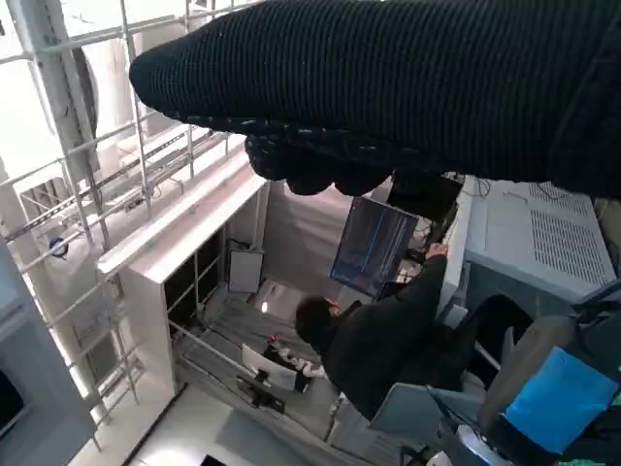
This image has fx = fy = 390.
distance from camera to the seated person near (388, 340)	1147 millimetres.
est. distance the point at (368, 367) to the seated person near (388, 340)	109 millimetres.
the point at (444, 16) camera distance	62 millimetres.
